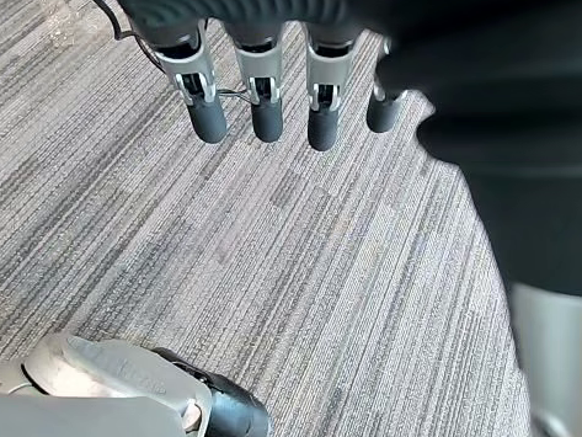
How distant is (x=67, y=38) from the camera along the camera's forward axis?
585 mm

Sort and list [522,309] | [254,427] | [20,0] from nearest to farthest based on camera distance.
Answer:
1. [522,309]
2. [254,427]
3. [20,0]

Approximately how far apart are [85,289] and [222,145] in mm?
291

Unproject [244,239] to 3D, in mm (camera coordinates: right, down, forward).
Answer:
(-73, 32, 577)

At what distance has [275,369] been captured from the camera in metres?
0.541

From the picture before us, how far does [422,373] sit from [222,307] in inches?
13.13

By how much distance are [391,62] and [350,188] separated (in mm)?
601

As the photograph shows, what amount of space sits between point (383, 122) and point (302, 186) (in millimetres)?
442

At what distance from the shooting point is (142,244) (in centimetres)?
53.1

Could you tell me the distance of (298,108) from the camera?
68.4 centimetres

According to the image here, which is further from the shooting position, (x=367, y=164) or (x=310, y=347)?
(x=367, y=164)

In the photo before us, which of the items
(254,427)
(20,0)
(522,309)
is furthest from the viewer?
(20,0)

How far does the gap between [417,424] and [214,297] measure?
361 mm

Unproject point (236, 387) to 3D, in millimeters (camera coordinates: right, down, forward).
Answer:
(-73, 226, 511)

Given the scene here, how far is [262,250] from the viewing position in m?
0.580

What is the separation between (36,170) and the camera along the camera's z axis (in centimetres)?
51.6

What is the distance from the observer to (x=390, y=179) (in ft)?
2.279

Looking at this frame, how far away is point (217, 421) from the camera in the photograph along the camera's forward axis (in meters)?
0.460

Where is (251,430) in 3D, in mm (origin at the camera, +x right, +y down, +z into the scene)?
(-51, 274, 496)

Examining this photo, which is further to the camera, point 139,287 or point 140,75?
point 140,75

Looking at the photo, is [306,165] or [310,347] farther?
[306,165]

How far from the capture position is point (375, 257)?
0.636m

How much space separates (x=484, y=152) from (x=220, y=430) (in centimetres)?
50.1
